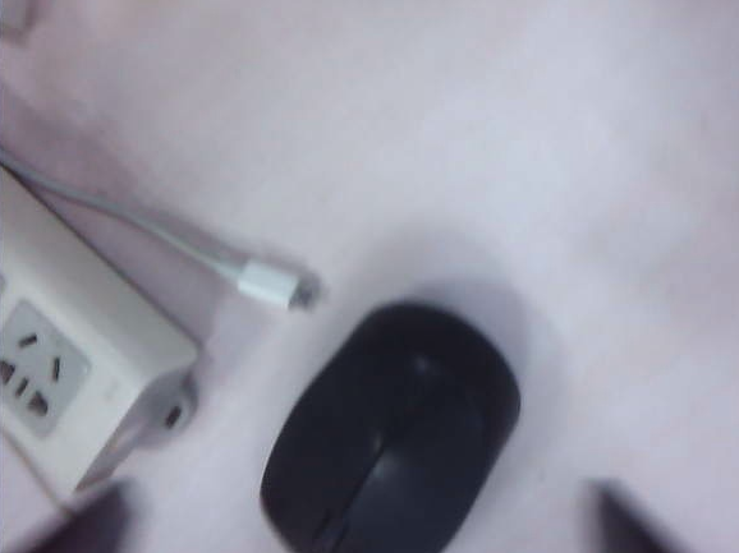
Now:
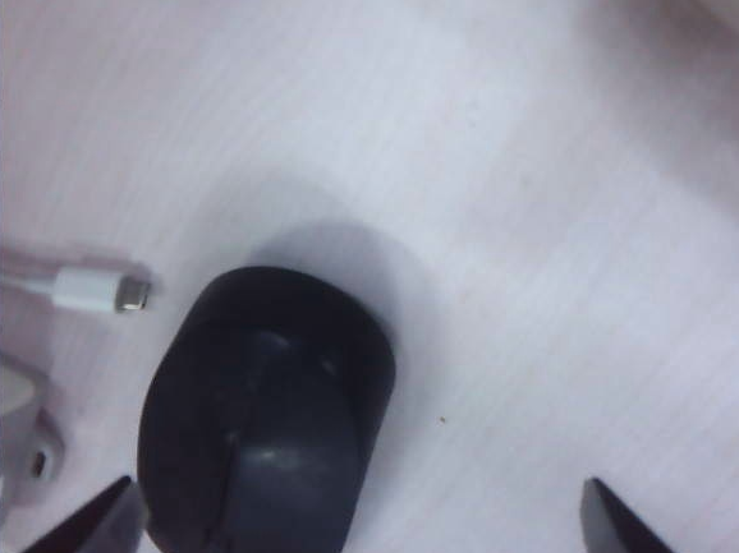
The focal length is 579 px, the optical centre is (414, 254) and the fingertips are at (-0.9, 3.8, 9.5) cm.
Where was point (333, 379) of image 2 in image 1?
[472, 411]
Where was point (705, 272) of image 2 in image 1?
out of view
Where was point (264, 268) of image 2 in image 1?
[427, 305]
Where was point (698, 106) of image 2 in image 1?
out of view
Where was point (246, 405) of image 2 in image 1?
[396, 415]
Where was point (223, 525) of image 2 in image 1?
[345, 515]
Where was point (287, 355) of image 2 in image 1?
[437, 381]
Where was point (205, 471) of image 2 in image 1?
[344, 464]
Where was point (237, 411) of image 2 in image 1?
[386, 416]
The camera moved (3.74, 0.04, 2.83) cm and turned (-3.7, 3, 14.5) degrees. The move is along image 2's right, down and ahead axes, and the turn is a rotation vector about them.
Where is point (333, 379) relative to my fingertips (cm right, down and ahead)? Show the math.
Same point in image 1: (472, 411)
Lens distortion: small
Without the rotation = (472, 411) rotated by (3.7, -3, -14.5) degrees = (473, 356)
Shift in x = 473 - 333 = 140 px
Pixels from centre = 473 - 414 = 59 px
Depth = (focal length · move right - pixels from centre · move ahead) / shift = (579 · 3.74 - 59 · 2.83) / 140 = (2165.46 - 166.97) / 140 = 1998.49 / 140 = 14.3 cm
Right of the camera = (x - centre x) · depth / focal length = (333 - 414) · 14.3 / 579 = -2.0 cm
Down from the camera = (y - centre y) · depth / focal length = (379 - 254) · 14.3 / 579 = 3.1 cm
From the fingertips = (right, down, depth) - fingertips = (-2.0, 3.1, 14.3) - (-0.9, 3.8, 9.5) = (-1.1, -0.7, 4.8) cm
Between the fingers? no
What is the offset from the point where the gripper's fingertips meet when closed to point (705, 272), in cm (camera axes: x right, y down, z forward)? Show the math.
Same point in image 1: out of view, so can't triangulate
Depth by eye ≈ 14.8 cm
Right of the camera = (x - centre x) · depth / focal length = (705 - 414) · 14.8 / 579 = 7.4 cm
Down from the camera = (y - centre y) · depth / focal length = (272 - 254) · 14.8 / 579 = 0.5 cm
From the fingertips = (right, down, depth) - fingertips = (7.4, 0.5, 14.8) - (-0.9, 3.8, 9.5) = (8.3, -3.3, 5.3) cm
Between the fingers? no
